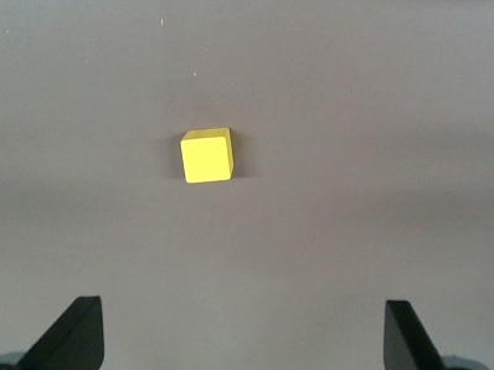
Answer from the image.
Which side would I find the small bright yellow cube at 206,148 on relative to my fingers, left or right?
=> I'm going with left.
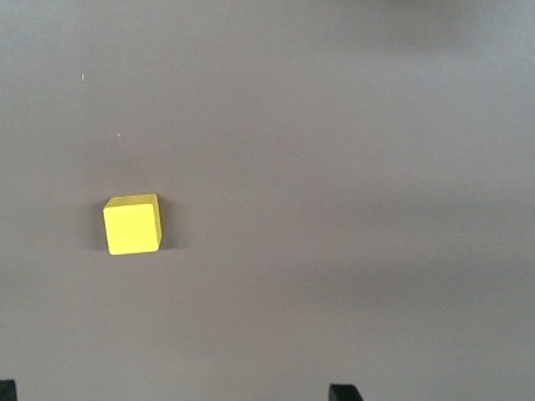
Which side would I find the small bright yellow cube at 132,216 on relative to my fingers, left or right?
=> I'm going with left.
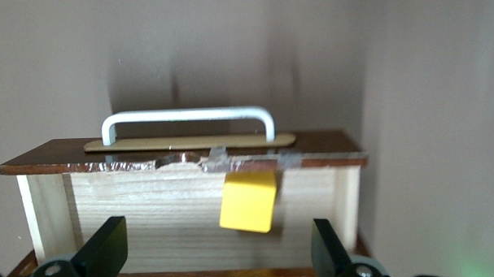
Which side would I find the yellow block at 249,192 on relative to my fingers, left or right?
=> I'm going with right.
